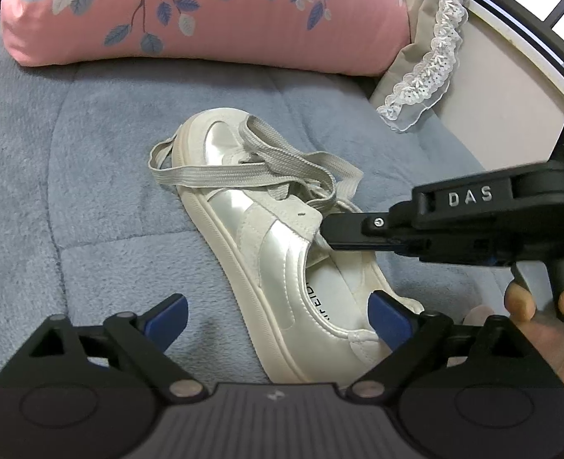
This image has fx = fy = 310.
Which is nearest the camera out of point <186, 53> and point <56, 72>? point <56, 72>
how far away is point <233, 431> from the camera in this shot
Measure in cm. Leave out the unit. 4.7
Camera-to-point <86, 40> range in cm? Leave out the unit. 22.1
